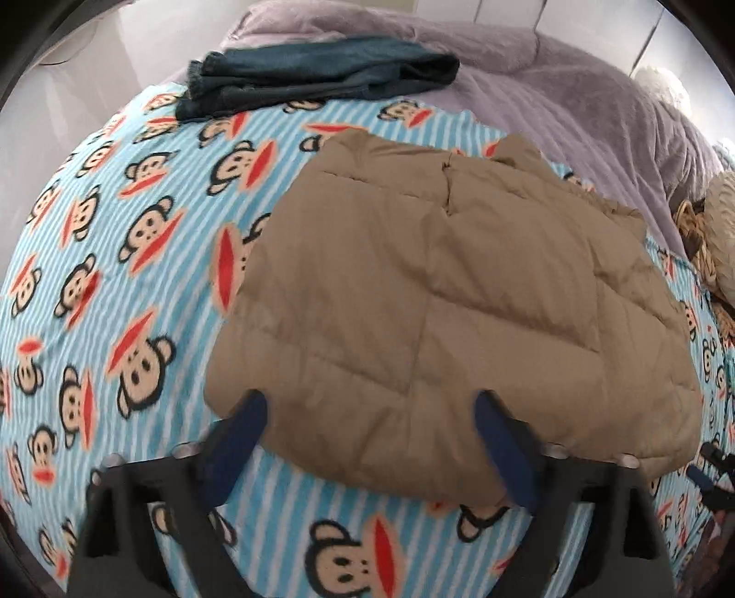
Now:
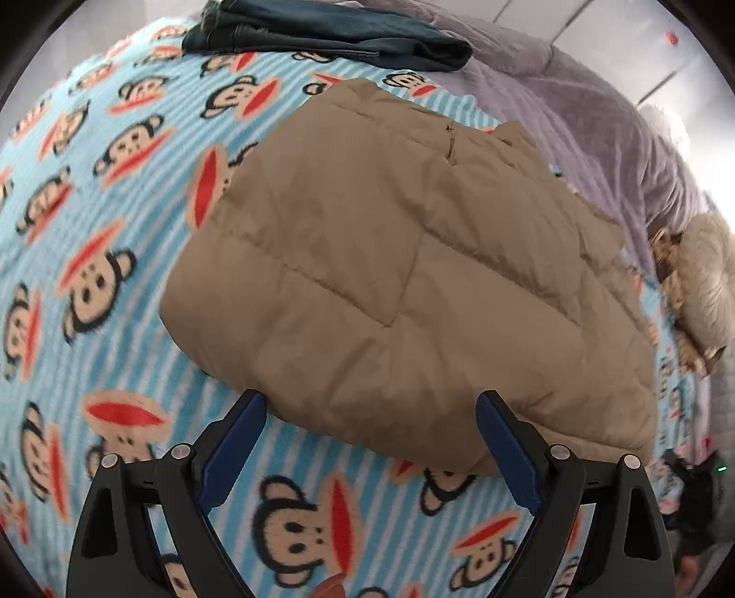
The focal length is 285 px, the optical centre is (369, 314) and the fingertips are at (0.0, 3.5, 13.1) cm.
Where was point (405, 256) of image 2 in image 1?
[413, 324]
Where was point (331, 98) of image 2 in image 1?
[324, 166]
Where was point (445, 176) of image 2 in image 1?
[445, 230]
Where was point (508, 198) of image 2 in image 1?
[510, 241]
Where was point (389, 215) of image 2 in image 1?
[393, 286]
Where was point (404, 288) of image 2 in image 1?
[415, 355]
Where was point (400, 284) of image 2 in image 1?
[411, 353]
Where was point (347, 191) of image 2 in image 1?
[350, 269]
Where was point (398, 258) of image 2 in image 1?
[406, 328]
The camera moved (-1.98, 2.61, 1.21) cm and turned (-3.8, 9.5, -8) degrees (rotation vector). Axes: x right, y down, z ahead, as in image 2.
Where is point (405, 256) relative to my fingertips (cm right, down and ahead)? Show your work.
Same point in image 1: (413, 324)
Lens distortion: small
Corrected for the turn = (413, 324) rotated by (3.8, -9.5, 8) degrees = (365, 308)
Disparity in y = 308 − 256 = 52 px
Pixels from centre = 308 − 314 = -6 px
Depth = (focal length × move down − pixels from centre × move ahead) ÷ disparity = (285 × 2.61 − (-6) × 1.21) ÷ 52 = (743.85 − (-7.26)) ÷ 52 = 751.11 ÷ 52 = 14.4 cm
Right of the camera = (x − centre x) × depth ÷ focal length = (405 − 369) × 14.4 ÷ 285 = 1.8 cm
Down from the camera = (y − centre y) × depth ÷ focal length = (256 − 314) × 14.4 ÷ 285 = -2.9 cm
From the fingertips = (right, down, depth) − fingertips = (1.8, -2.9, 14.4) − (0.0, 3.5, 13.1) = (1.8, -6.4, 1.3) cm
Between the fingers? no
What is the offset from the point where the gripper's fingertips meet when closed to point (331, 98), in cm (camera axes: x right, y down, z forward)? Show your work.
Same point in image 1: (324, 166)
Lens distortion: too large to triangulate
Estimated depth ≈ 16.0 cm
Right of the camera ≈ -2.7 cm
Down from the camera ≈ -15.5 cm
From the fingertips = (right, down, depth) − fingertips = (-2.7, -15.5, 16.0) − (0.0, 3.5, 13.1) = (-2.7, -19.0, 2.9) cm
Between the fingers? no
